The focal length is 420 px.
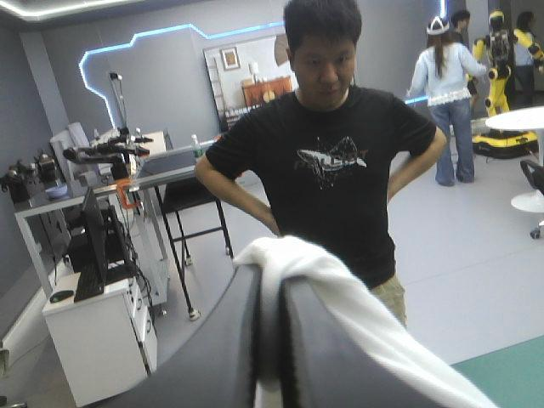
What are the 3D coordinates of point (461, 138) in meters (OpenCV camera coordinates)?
(1.844, -0.430, 4.044)

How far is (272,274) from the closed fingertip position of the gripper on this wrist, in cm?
1.6

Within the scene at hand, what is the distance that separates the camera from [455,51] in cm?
388.6

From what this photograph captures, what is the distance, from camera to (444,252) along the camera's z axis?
9.523 feet

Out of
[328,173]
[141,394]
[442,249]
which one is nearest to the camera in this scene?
[141,394]

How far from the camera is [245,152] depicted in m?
1.01

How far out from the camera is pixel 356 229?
1.03 m

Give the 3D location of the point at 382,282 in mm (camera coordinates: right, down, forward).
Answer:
(304, 268, 1134)

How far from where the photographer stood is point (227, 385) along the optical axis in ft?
0.21

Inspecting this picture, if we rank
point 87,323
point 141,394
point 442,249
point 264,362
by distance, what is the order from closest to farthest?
point 141,394
point 264,362
point 87,323
point 442,249

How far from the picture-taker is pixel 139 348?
2.17 metres

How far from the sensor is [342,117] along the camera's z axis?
0.94m

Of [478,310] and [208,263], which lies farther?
[208,263]

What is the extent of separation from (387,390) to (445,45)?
4.34 meters

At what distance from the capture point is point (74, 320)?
2049 mm

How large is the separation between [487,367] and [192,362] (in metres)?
0.92

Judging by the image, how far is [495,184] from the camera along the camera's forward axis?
12.799 ft

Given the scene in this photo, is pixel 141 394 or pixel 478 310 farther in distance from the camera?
pixel 478 310

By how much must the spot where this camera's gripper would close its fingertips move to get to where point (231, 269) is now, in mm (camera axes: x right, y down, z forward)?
(-292, 648, 3166)

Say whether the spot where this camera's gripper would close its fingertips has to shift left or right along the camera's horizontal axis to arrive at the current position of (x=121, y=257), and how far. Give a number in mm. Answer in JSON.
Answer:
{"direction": "left", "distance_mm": 844}

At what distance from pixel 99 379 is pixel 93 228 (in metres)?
0.78

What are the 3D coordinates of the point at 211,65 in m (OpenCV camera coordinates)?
(-0.678, -1.385, 4.971)

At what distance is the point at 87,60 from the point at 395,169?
4.75 meters

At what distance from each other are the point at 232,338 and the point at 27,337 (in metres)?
3.50

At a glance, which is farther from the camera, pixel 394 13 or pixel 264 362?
pixel 394 13

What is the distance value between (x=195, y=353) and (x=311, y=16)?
0.79 meters

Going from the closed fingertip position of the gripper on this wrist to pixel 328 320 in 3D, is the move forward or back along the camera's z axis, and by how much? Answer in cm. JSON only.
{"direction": "back", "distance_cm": 3.4}
